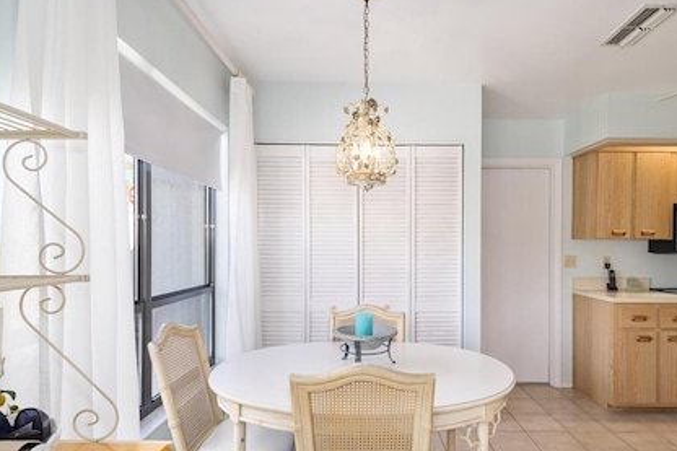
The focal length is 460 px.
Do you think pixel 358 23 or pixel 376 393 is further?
pixel 358 23

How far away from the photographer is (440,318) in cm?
347

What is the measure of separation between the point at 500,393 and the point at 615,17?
6.87ft

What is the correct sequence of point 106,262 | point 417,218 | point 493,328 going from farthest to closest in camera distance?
point 493,328
point 417,218
point 106,262

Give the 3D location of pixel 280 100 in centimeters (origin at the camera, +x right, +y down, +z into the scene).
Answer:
(-42, -95, 362)

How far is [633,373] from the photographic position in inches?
135

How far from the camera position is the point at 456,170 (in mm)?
3511

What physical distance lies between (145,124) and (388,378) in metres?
1.60

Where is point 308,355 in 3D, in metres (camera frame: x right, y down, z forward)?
(-0.14, 0.66, 2.32)

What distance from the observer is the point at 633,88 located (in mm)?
3487

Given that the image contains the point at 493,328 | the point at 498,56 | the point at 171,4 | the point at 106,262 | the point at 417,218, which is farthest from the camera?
the point at 493,328

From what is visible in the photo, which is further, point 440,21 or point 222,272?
point 222,272

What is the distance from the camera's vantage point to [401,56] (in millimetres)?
3024

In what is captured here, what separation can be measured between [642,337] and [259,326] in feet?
9.78

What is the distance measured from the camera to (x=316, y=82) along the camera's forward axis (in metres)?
3.57

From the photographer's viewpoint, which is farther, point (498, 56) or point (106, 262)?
point (498, 56)

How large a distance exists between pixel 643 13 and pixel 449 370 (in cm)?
211

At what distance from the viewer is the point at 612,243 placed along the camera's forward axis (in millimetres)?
4115

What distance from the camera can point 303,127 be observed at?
11.8 ft

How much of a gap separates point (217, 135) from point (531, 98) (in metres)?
2.51

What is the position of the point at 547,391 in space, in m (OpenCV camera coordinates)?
(1.94, 1.54, 4.05)

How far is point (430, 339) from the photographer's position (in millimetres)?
3449

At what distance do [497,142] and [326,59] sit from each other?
2.03 m
